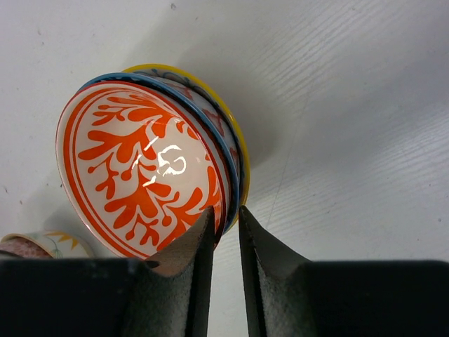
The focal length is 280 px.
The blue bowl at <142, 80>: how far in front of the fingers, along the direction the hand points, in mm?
36 mm
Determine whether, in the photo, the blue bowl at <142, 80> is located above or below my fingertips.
above
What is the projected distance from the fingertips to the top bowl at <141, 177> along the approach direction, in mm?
43 mm
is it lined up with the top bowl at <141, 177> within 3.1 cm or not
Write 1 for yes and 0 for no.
0
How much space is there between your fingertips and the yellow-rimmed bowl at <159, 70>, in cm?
8.0 cm
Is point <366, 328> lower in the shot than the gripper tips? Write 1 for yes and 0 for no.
1
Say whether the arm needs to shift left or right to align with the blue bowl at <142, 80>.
left
